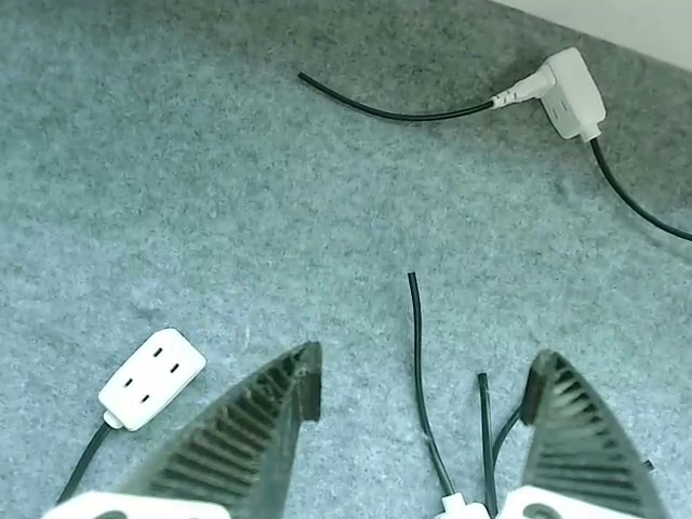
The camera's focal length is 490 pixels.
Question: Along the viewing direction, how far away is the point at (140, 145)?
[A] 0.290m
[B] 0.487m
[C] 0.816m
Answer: A

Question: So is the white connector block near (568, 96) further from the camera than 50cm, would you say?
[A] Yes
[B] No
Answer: B

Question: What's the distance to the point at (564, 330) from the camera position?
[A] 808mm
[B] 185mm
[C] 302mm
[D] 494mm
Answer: C

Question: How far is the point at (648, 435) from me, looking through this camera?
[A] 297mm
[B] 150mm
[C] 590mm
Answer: A

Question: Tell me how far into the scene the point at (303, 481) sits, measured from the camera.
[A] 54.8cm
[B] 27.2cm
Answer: B

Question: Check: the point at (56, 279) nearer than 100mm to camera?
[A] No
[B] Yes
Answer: A

